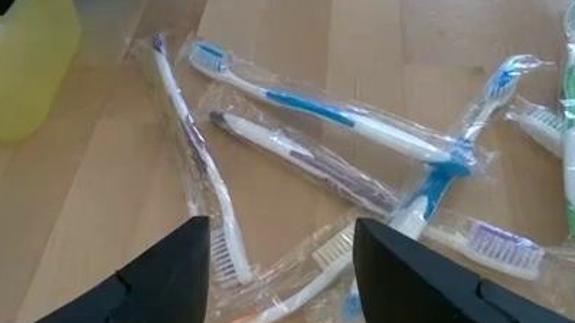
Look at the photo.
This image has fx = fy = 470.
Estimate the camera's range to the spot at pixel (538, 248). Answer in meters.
0.213 m.
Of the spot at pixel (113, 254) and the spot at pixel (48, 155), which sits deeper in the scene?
The spot at pixel (48, 155).
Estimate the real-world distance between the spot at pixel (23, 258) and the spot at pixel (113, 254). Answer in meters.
0.049 m.
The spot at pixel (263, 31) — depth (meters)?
0.325 m.
